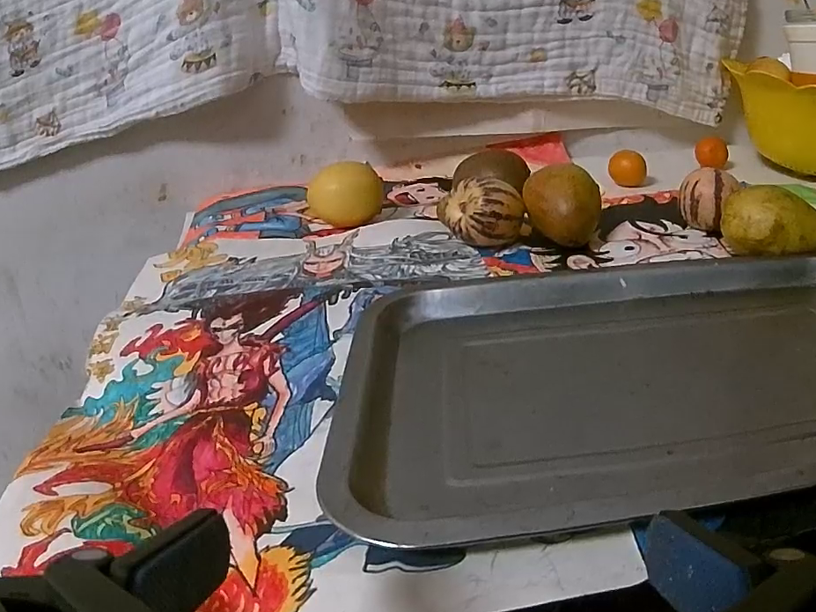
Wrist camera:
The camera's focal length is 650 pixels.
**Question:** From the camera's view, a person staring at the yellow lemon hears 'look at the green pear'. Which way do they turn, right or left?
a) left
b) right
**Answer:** b)

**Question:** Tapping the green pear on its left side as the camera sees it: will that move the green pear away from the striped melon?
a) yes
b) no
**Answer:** a)

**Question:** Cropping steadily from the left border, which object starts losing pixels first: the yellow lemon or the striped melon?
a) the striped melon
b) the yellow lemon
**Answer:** b)

